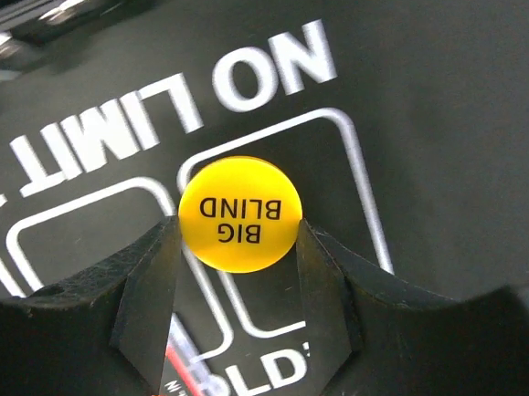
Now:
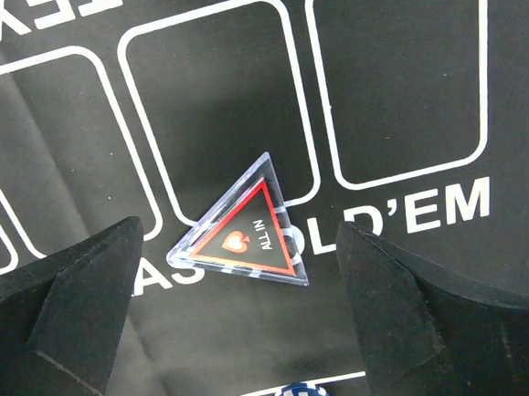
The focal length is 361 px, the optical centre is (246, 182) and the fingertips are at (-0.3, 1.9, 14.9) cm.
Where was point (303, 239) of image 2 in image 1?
[227, 387]
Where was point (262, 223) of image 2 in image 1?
[177, 383]
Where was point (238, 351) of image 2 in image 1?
out of view
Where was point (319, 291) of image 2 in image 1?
out of view
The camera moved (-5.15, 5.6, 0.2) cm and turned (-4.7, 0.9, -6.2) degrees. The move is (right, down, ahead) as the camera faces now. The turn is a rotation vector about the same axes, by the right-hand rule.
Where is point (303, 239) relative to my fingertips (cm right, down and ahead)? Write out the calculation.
In image 1: (227, 387)
Lens distortion: small
With the camera's turn undone = (227, 387) rotated by (4.7, -0.9, 6.2) degrees = (203, 346)
Parallax in y = 346 − 239 = 107 px
Pixels from centre = 346 − 182 = 164 px
Depth = (focal length × move down − pixels from centre × move ahead) / parallax = (361 × 5.6 − 164 × 0.2) / 107 = (2021.6 − 32.8) / 107 = 1988.8 / 107 = 18.6 cm
Right of the camera = (x − centre x) × depth / focal length = (303 − 246) × 18.6 / 361 = 2.9 cm
Down from the camera = (y − centre y) × depth / focal length = (239 − 182) × 18.6 / 361 = 2.9 cm
From the fingertips = (right, down, depth) − fingertips = (2.9, 2.9, 18.6) − (-0.3, 1.9, 14.9) = (3.2, 1.0, 3.7) cm
Between the fingers? no
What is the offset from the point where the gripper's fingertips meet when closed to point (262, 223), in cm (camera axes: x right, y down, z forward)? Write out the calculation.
In image 1: (177, 383)
Lens distortion: small
With the camera's turn undone = (177, 383) rotated by (4.7, -0.9, 6.2) degrees = (155, 338)
Parallax in y = 338 − 223 = 115 px
Pixels from centre = 338 − 182 = 156 px
Depth = (focal length × move down − pixels from centre × move ahead) / parallax = (361 × 5.6 − 156 × 0.2) / 115 = (2021.6 − 31.2) / 115 = 1990.4 / 115 = 17.3 cm
Right of the camera = (x − centre x) × depth / focal length = (262 − 246) × 17.3 / 361 = 0.8 cm
Down from the camera = (y − centre y) × depth / focal length = (223 − 182) × 17.3 / 361 = 2.0 cm
From the fingertips = (right, down, depth) − fingertips = (0.8, 2.0, 17.3) − (-0.3, 1.9, 14.9) = (1.1, 0.1, 2.4) cm
Between the fingers? no
